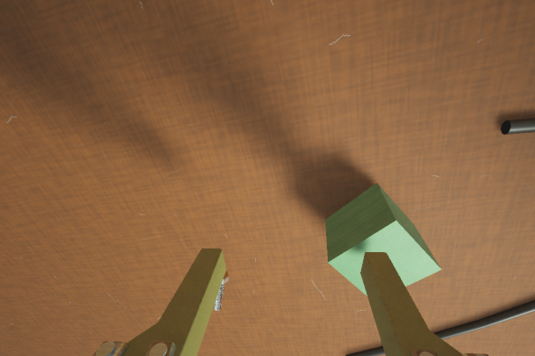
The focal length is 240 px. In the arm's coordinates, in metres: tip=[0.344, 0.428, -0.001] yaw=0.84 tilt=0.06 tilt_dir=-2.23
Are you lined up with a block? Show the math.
Block: pixel (377, 234)
Going straight down, the gripper lands at: (298, 205)
Error right in the image ≈ 0.039 m
Error up in the image ≈ 0.010 m (measured in the arm's xy plane; from this camera angle, the point appears below the landing spot)
Image right, in the arm's axes = (cos(yaw), sin(yaw)) = (cos(0.84), sin(0.84)) = (0.667, 0.745)
Image up, in the arm's axes = (-sin(yaw), cos(yaw)) = (-0.745, 0.667)
Move = error right × image right + error up × image up = 0.039 × (0.667, 0.745) + 0.010 × (-0.745, 0.667) = (0.019, 0.036) m
Goal = tip + move = (0.344, 0.428) + (0.019, 0.036) = (0.363, 0.464) m
Length of the move = √(0.019² + 0.036²) = 0.041 m
Lined up (within 0.02 m)? 0.041 ≥ 0.02, so no
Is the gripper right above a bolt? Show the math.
Bolt: pixel (220, 294)
Going straight down, the gripper lands at: (298, 205)
Error right in the image ≈ -0.062 m
Error up in the image ≈ -0.085 m
Image right, in the arm's axes = (cos(yaw), sin(yaw)) = (cos(0.84), sin(0.84)) = (0.667, 0.745)
Image up, in the arm's axes = (-sin(yaw), cos(yaw)) = (-0.745, 0.667)
Move = error right × image right + error up × image up = -0.062 × (0.667, 0.745) + (-0.085) × (-0.745, 0.667) = (0.022, -0.103) m
Goal = tip + move = (0.344, 0.428) + (0.022, -0.103) = (0.366, 0.325) m
Length of the move = √(0.022² + (-0.103)²) = 0.105 m
Lined up (within 0.02 m)? 0.105 ≥ 0.02, so no
